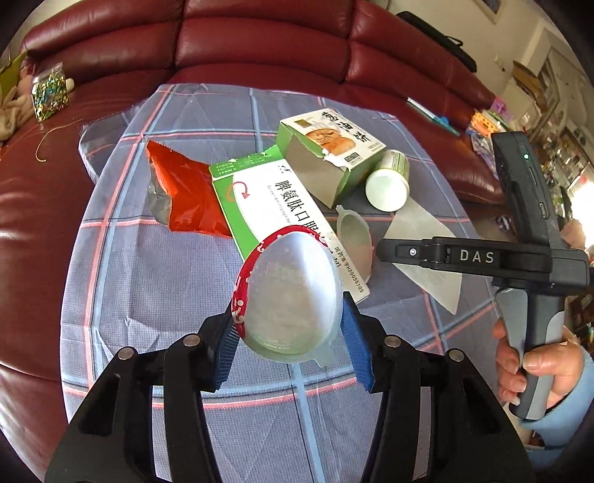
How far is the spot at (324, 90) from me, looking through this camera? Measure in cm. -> The camera is 65.7 cm from the spot at (324, 90).
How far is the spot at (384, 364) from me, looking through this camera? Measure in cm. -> Somewhere near 6.5 cm.
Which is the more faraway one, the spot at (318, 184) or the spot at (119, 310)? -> The spot at (318, 184) is further.
